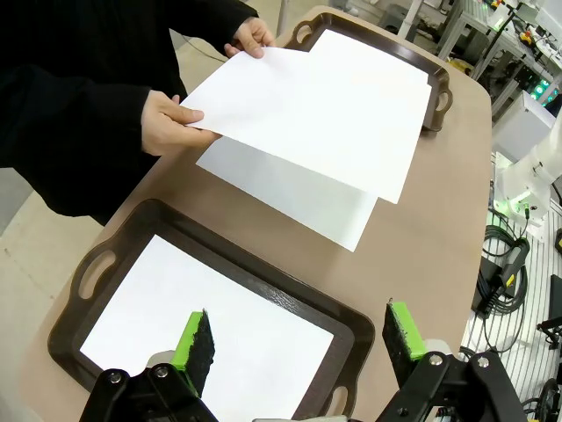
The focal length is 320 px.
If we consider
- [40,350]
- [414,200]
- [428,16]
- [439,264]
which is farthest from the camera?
[428,16]

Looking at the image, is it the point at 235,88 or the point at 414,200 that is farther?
the point at 414,200

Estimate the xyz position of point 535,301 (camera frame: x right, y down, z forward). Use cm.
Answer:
(71.5, 24.6, 65.5)

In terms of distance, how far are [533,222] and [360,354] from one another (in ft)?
2.51

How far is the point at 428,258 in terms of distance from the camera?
0.50 m

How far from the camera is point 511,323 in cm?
60.9

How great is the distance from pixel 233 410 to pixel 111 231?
0.31 meters

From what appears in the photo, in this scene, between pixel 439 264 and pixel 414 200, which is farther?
pixel 414 200

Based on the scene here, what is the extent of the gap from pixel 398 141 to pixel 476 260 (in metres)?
0.33

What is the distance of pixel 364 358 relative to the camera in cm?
39.2

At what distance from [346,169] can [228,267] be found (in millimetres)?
220

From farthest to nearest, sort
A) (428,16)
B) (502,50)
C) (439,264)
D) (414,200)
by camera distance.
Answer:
(428,16), (502,50), (414,200), (439,264)

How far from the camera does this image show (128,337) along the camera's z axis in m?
0.38

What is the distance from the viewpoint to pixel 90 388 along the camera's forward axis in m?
0.32

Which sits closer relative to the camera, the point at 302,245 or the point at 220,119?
the point at 220,119

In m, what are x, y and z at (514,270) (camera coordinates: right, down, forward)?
(0.581, 0.139, 0.625)

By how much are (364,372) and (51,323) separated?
464 mm

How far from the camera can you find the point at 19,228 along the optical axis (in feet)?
4.07

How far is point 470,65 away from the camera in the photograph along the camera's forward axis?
1801 mm

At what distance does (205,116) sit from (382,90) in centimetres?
24.2

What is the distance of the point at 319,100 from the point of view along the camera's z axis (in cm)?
39.2

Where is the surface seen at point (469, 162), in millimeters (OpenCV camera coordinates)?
(425, -115, 617)

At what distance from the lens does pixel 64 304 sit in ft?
1.20
